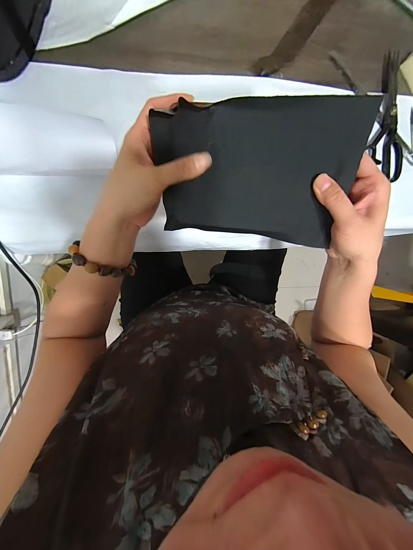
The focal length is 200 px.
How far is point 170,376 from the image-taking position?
0.210m

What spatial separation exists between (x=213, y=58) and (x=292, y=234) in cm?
38.7

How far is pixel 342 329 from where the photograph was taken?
33.3 cm

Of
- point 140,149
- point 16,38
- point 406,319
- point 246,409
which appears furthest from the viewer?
point 406,319

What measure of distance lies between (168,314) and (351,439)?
0.232 meters

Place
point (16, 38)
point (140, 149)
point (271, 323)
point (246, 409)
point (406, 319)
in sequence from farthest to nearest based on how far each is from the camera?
point (406, 319), point (16, 38), point (271, 323), point (140, 149), point (246, 409)

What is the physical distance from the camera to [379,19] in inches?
15.82

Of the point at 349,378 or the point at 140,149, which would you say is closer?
the point at 140,149

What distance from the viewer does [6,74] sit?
340 mm

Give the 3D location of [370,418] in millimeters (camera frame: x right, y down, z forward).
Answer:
(157, 137, 193)

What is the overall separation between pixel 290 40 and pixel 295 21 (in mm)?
34

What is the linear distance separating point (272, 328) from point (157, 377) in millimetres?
161

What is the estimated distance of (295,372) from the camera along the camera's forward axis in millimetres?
224

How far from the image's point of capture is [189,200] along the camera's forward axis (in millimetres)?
251

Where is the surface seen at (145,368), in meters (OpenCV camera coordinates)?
(-0.066, 0.102, 0.219)

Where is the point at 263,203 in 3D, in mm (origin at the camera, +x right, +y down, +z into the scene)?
(70, -88, 248)

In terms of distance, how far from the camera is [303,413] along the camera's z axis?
0.188 metres

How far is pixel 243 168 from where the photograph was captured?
233 mm

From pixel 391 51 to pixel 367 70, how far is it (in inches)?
1.85

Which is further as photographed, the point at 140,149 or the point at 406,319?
the point at 406,319

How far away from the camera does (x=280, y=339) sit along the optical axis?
261 millimetres

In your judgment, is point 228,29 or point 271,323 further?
point 228,29

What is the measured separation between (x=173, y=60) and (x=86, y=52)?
5.82 inches
